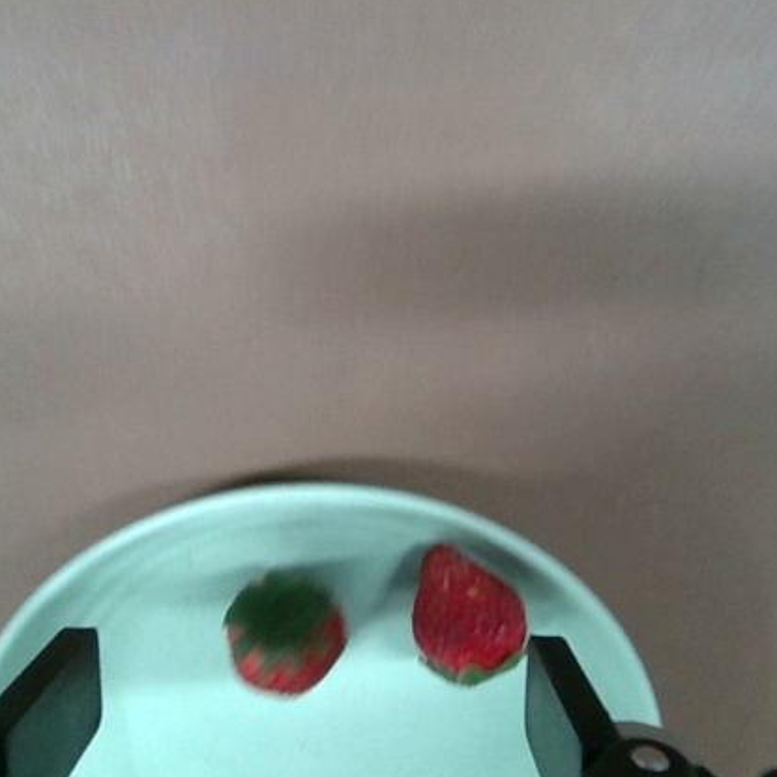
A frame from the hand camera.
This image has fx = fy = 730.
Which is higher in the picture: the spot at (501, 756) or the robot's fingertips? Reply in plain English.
In the picture, the robot's fingertips appear higher than the spot at (501, 756).
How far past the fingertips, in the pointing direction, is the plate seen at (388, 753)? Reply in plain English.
Looks like 0.056 metres.
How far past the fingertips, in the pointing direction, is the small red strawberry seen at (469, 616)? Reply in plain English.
Looks like 0.028 metres.
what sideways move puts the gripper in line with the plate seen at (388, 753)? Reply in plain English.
For the plate seen at (388, 753): 0.019 metres right.
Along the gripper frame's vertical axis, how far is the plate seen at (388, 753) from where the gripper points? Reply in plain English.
Go 0.052 metres down.
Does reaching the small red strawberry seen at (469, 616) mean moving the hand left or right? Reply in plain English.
Easy: right.
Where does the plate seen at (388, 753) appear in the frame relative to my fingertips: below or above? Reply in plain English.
The plate seen at (388, 753) appears below the fingertips in the frame.
